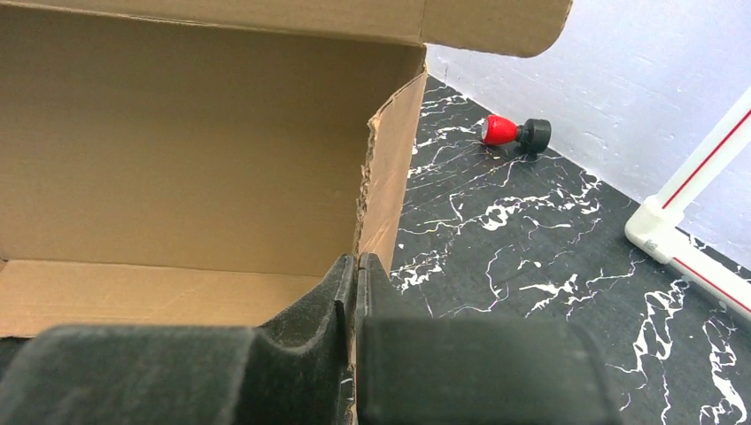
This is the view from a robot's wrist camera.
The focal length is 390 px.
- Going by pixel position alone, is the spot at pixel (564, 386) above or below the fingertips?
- Below
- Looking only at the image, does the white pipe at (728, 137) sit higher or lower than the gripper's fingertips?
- Higher
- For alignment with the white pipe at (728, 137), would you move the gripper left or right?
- Right
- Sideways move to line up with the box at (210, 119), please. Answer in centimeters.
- Left 7.4 centimeters
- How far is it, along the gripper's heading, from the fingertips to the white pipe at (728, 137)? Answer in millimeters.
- 153 millimeters
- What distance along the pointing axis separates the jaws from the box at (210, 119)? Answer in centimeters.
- 7.8 centimeters
